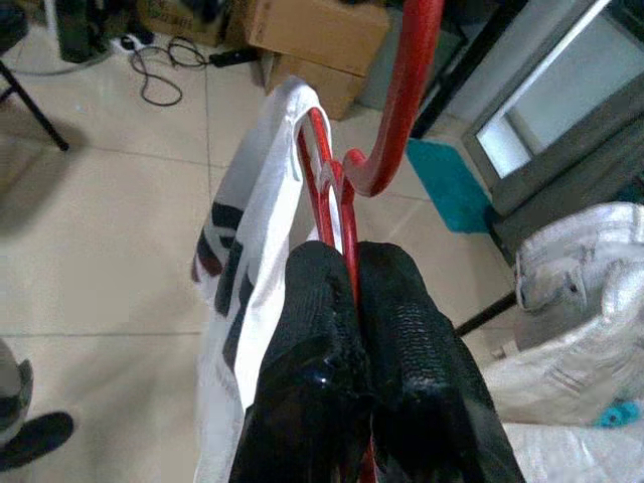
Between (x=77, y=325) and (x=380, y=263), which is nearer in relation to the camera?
(x=380, y=263)

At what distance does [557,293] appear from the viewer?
0.432 meters

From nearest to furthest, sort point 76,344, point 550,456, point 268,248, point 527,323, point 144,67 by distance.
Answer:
point 268,248 → point 550,456 → point 527,323 → point 76,344 → point 144,67

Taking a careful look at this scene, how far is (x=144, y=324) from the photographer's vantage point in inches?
35.29

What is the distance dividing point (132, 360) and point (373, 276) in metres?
0.906

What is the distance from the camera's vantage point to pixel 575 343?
0.353m

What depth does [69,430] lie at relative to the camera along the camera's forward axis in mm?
737

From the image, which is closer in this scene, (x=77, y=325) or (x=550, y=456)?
(x=550, y=456)

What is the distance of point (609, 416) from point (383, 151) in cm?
59.7

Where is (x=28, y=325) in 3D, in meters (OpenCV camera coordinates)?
(-0.581, 0.179, 0.814)

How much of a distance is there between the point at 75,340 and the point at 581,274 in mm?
885

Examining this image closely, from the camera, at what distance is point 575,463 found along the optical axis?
0.314 metres

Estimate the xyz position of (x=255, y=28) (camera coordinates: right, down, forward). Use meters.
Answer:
(-0.217, -0.700, 1.370)

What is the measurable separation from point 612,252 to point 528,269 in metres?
0.126

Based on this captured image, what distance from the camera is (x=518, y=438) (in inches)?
14.21

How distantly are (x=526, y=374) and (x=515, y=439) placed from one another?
5.8 centimetres

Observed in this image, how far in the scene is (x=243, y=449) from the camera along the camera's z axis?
61 mm

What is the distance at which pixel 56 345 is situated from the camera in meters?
0.811

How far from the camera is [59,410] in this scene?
753mm

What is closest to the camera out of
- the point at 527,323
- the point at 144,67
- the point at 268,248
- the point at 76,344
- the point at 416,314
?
the point at 416,314

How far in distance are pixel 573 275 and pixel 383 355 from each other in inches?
16.99

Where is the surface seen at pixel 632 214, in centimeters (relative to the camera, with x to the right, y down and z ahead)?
(32.3, -2.2, 41.7)

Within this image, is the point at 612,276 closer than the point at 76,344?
Yes
